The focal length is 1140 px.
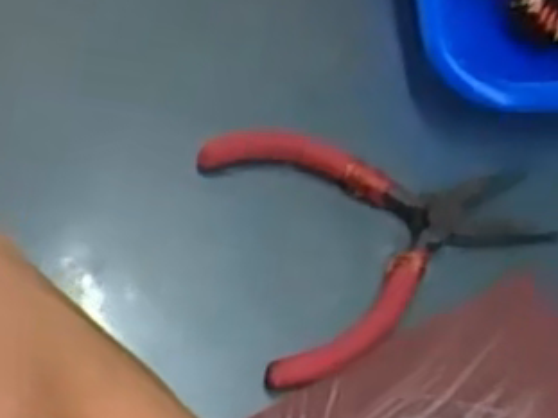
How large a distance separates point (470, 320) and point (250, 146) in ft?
0.319

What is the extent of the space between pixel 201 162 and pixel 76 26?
80 mm

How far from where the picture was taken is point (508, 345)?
1.308 ft

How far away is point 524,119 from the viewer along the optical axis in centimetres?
43.5

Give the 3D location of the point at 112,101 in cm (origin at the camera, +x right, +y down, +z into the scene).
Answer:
(-6.3, -4.1, 43.1)

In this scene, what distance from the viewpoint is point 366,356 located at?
383mm

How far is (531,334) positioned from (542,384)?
0.059 ft

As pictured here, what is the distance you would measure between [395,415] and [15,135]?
0.178 m

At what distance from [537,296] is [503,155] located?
0.055 m

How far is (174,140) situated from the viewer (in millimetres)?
431

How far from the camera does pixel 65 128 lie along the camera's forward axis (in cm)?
43.2

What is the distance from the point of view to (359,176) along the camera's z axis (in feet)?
1.347

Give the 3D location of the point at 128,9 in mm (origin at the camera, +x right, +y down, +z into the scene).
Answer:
(-59, -77, 442)

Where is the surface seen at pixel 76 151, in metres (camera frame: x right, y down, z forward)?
(-0.078, -0.022, 0.432)

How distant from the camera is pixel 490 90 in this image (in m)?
0.414

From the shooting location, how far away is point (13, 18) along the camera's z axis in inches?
17.06

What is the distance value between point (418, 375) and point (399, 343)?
1.3cm

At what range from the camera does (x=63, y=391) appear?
0.748ft
